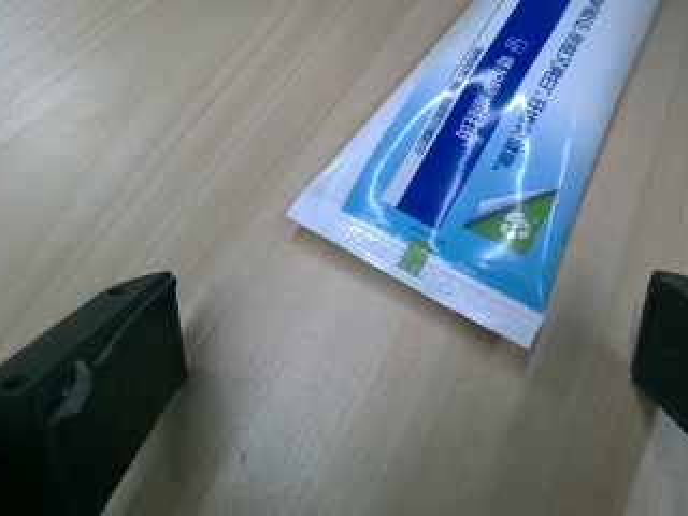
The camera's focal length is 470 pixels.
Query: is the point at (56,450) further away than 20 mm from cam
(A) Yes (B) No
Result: A
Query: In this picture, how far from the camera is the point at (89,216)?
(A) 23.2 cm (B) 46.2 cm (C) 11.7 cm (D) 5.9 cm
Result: C
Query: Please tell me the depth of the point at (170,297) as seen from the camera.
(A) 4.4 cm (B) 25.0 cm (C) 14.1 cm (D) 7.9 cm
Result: D
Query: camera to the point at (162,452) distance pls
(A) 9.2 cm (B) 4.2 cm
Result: A
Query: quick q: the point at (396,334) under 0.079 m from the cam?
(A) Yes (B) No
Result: B
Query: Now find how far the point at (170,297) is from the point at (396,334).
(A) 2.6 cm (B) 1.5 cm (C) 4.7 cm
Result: C
